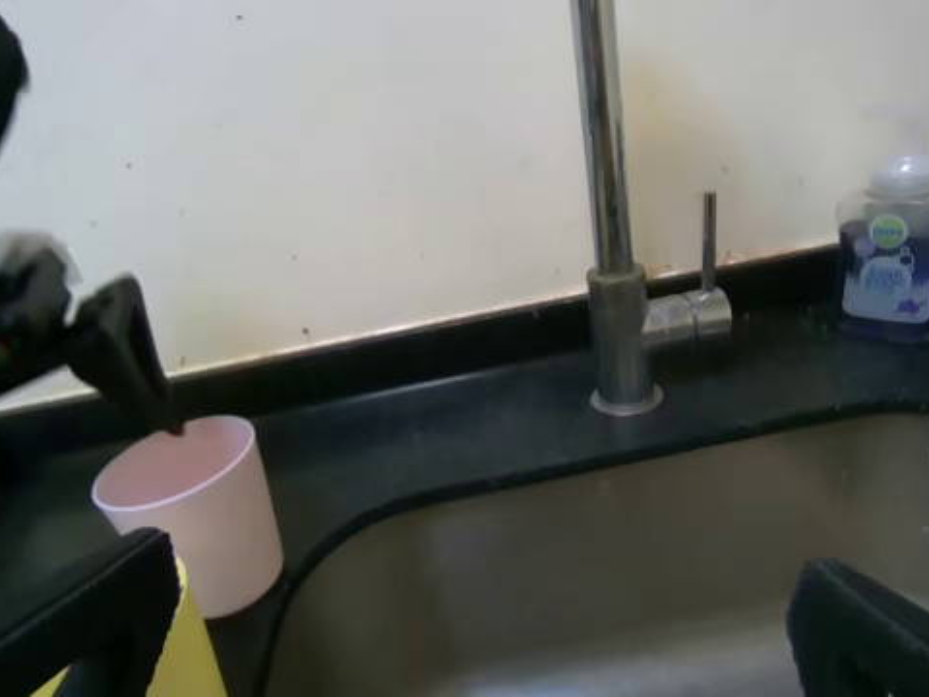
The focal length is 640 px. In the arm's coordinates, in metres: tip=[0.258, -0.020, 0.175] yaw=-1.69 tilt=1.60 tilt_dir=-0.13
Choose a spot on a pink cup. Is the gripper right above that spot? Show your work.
Pink cup: pixel (200, 508)
Where the gripper would land: below the image
Offset right in the image ≈ -0.157 m
Offset up in the image ≈ 0.155 m
Image right, in the arm's axes = (cos(yaw), sin(yaw)) = (cos(-1.69), sin(-1.69)) = (-0.119, -0.993)
Image up, in the arm's axes = (-sin(yaw), cos(yaw)) = (0.993, -0.119)
Move = offset right × image right + offset up × image up = -0.157 × (-0.119, -0.993) + 0.155 × (0.993, -0.119) = (0.173, 0.137) m
New position = tip + move = (0.258, -0.020) + (0.173, 0.137) = (0.431, 0.117) m
Distance to move = √(0.173² + 0.137²) = 0.221 m
Lined up (within 0.02 m)? 0.221 ≥ 0.02, so no
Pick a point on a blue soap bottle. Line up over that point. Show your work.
Blue soap bottle: pixel (900, 244)
Where the gripper would land: below the image
Offset right in the image ≈ 0.256 m
Offset up in the image ≈ 0.339 m
Image right, in the arm's axes = (cos(yaw), sin(yaw)) = (cos(-1.69), sin(-1.69)) = (-0.119, -0.993)
Image up, in the arm's axes = (-sin(yaw), cos(yaw)) = (0.993, -0.119)
Move = offset right × image right + offset up × image up = 0.256 × (-0.119, -0.993) + 0.339 × (0.993, -0.119) = (0.306, -0.295) m
New position = tip + move = (0.258, -0.020) + (0.306, -0.295) = (0.564, -0.315) m
Distance to move = √(0.306² + (-0.295)²) = 0.425 m
Lined up already (within 0.02 m)? 0.425 ≥ 0.02, so no
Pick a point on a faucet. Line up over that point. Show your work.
Faucet: pixel (612, 231)
Where the gripper would land: below the image
Offset right in the image ≈ 0.065 m
Offset up in the image ≈ 0.302 m
Image right, in the arm's axes = (cos(yaw), sin(yaw)) = (cos(-1.69), sin(-1.69)) = (-0.119, -0.993)
Image up, in the arm's axes = (-sin(yaw), cos(yaw)) = (0.993, -0.119)
Move = offset right × image right + offset up × image up = 0.065 × (-0.119, -0.993) + 0.302 × (0.993, -0.119) = (0.292, -0.100) m
New position = tip + move = (0.258, -0.020) + (0.292, -0.100) = (0.550, -0.120) m
Distance to move = √(0.292² + (-0.100)²) = 0.309 m
Lined up already (within 0.02 m)? 0.309 ≥ 0.02, so no
